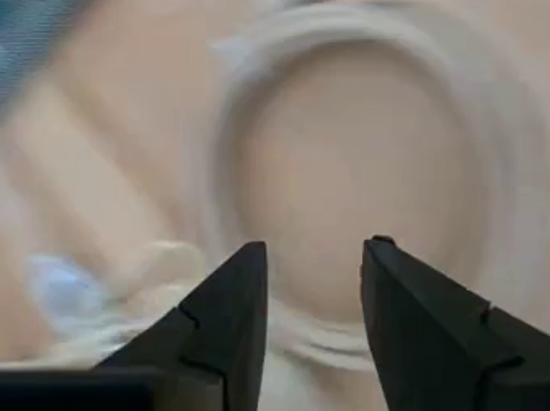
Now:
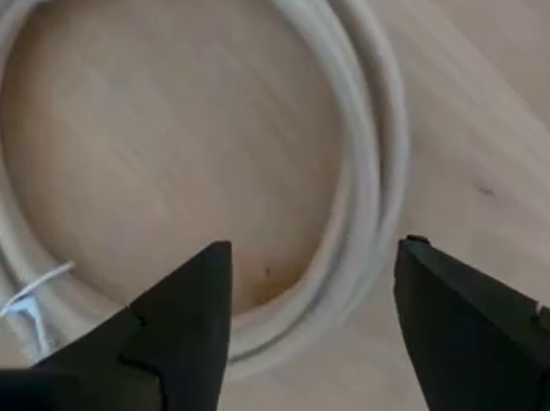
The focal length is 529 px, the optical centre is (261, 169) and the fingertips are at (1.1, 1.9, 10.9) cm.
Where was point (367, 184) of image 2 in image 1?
[503, 211]
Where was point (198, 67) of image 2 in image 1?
[375, 123]
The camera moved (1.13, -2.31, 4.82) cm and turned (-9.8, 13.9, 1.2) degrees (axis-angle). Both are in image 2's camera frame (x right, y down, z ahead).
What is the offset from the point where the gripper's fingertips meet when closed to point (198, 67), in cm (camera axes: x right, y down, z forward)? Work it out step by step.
Same point in image 1: (375, 123)
Lens distortion: small
With the camera's turn undone = (375, 123) rotated by (9.8, -13.9, -1.2) degrees = (244, 30)
Disparity in x = 244 - 198 = 46 px
Pixels from centre = 244 - 261 = -17 px
Depth = (focal length × move right - pixels from centre × move ahead) / disparity = (529 × 1.13 - (-17) × 4.82) / 46 = (597.77 - (-81.94)) / 46 = 679.71 / 46 = 14.8 cm
Right of the camera = (x - centre x) × depth / focal length = (198 - 261) × 14.8 / 529 = -1.8 cm
Down from the camera = (y - centre y) × depth / focal length = (67 - 169) × 14.8 / 529 = -2.9 cm
Offset = (right, down, depth) - fingertips = (-1.8, -2.9, 14.8) - (1.1, 1.9, 10.9) = (-2.9, -4.8, 3.9) cm
Would closing now pinch that exact spot? no
